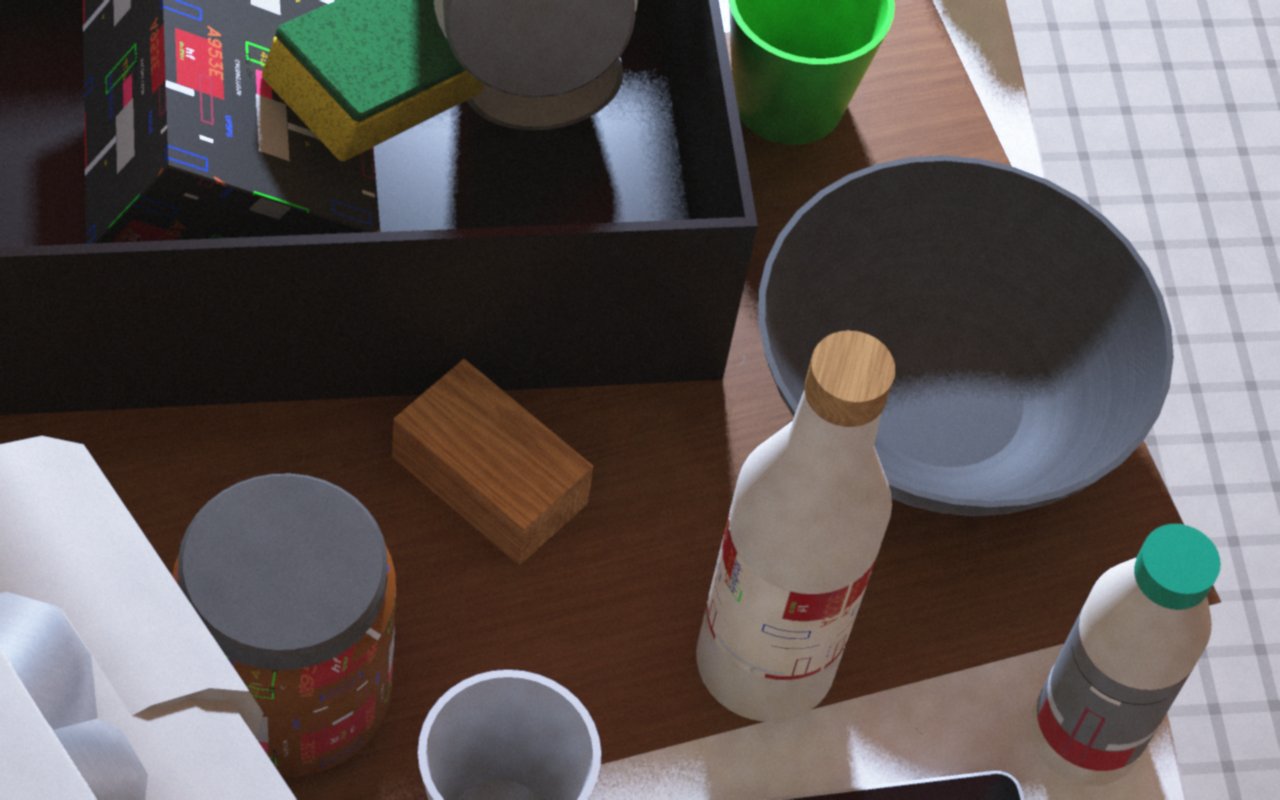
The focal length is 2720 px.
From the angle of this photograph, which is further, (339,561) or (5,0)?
(5,0)

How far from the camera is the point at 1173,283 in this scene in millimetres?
2051

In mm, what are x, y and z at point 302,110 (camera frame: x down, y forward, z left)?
(-124, 1168, 145)

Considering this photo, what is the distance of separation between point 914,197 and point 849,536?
0.874 feet

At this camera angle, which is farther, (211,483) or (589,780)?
(211,483)

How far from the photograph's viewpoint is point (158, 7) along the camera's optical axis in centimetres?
116.7

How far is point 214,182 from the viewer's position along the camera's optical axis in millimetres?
1132

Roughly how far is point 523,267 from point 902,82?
283 mm

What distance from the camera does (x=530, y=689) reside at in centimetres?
106.0

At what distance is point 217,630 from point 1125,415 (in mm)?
419

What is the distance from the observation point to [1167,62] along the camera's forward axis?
2.17 m

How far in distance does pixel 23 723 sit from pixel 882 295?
1.779 ft

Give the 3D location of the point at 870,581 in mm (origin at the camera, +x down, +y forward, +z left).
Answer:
(79, 1183, -100)

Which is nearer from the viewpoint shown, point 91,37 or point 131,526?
point 131,526

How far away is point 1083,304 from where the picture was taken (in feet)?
4.05

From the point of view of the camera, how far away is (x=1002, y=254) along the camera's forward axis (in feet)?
4.10

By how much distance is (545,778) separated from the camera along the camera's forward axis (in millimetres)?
1098
